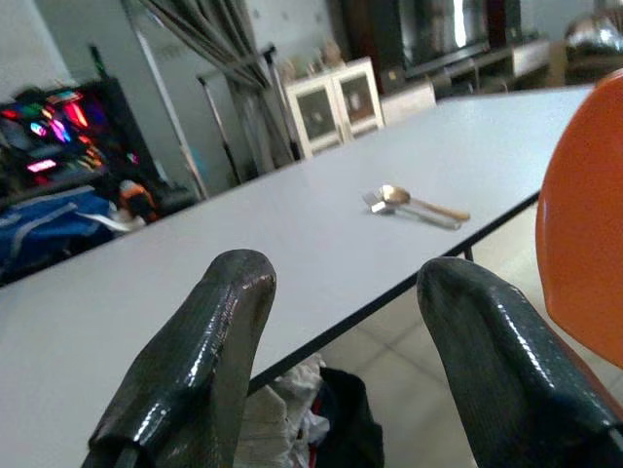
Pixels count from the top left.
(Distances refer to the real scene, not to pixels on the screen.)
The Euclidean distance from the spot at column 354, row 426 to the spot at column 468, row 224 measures 584 mm.
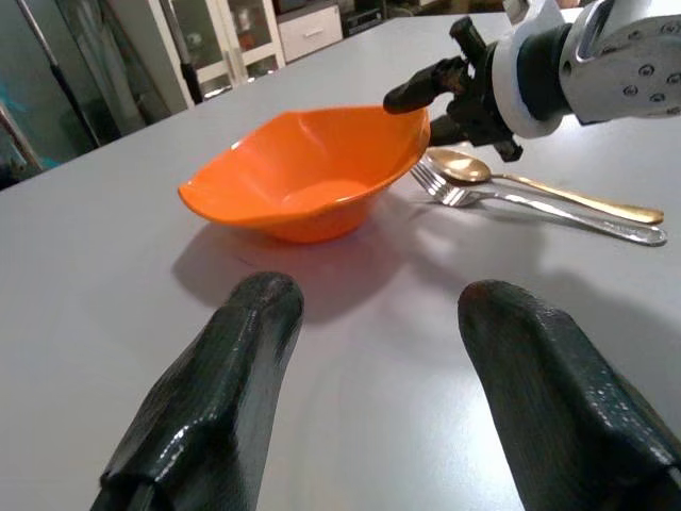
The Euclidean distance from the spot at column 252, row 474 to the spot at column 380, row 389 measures 147 mm.
